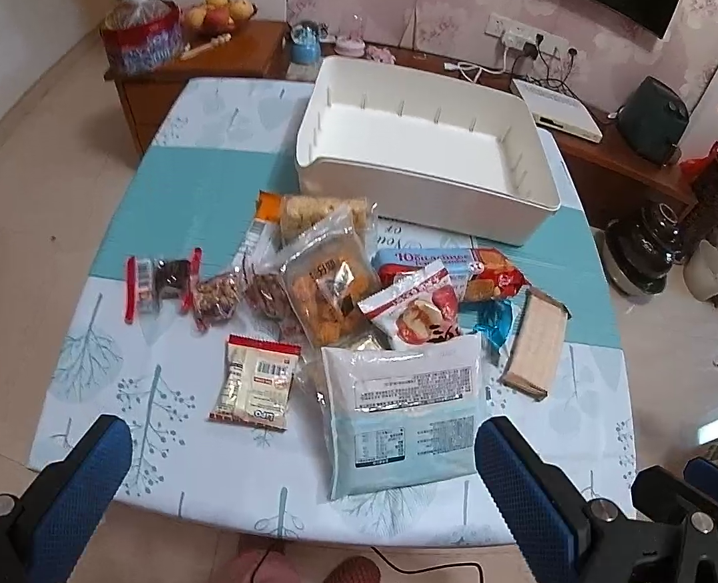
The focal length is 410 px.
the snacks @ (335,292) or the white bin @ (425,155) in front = the snacks
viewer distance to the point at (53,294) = 113.3 centimetres
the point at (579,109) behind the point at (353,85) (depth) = 79.1 centimetres
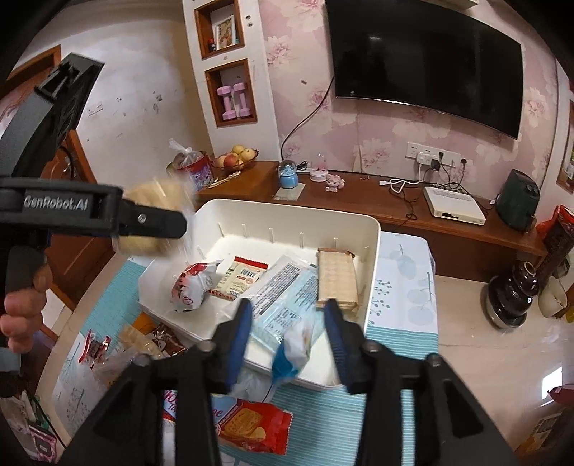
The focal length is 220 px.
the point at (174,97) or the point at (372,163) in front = the point at (372,163)
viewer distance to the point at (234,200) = 39.1 centimetres
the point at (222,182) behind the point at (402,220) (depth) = 17.8 centimetres
